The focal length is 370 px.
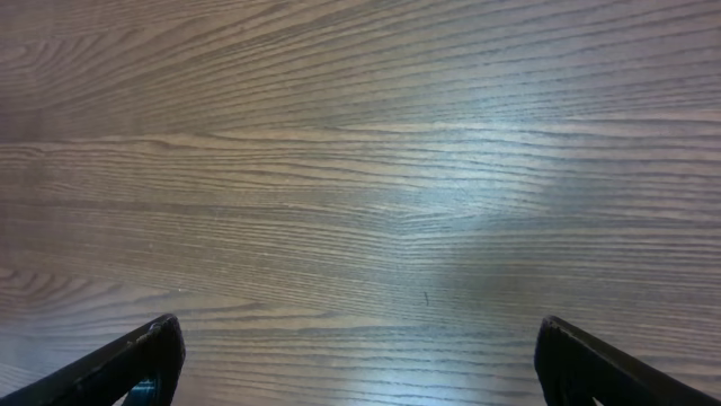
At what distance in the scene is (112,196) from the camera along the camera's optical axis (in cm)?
41.3

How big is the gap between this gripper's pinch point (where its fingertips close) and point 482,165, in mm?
224

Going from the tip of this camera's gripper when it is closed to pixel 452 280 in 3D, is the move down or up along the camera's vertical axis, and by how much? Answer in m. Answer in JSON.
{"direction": "down", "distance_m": 0.028}

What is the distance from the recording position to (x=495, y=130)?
28.4cm

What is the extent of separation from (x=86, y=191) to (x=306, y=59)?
0.311 metres

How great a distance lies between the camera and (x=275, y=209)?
34.5 centimetres

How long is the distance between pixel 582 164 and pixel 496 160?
6.0 centimetres

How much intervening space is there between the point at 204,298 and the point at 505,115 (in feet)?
1.076

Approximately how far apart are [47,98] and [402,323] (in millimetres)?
503

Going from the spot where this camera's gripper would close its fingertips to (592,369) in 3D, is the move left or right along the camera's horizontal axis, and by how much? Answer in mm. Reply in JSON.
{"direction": "right", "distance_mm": 47}

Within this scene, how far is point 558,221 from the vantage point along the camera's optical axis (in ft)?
0.882

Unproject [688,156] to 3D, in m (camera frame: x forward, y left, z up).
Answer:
(0.244, -0.224, 0.030)

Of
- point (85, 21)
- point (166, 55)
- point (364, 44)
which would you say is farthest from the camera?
point (85, 21)

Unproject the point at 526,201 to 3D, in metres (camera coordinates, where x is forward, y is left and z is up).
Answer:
(0.276, -0.128, 0.000)

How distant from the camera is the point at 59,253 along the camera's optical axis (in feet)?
1.444

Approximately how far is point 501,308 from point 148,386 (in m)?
0.257

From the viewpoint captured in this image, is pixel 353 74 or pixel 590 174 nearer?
pixel 590 174

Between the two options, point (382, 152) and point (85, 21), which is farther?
point (85, 21)

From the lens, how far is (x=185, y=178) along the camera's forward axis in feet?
1.246

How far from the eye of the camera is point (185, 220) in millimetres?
379

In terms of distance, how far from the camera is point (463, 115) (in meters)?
0.292

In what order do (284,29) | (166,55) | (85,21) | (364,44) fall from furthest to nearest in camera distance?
(85,21) → (166,55) → (284,29) → (364,44)

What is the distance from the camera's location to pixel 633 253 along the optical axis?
0.254 meters

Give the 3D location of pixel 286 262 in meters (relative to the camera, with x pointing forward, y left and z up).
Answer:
(0.340, 0.066, -0.057)

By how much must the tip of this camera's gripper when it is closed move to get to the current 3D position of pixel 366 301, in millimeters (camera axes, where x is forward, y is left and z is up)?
(220, -8, -52)

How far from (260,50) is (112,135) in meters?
0.210

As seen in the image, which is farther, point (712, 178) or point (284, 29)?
point (284, 29)
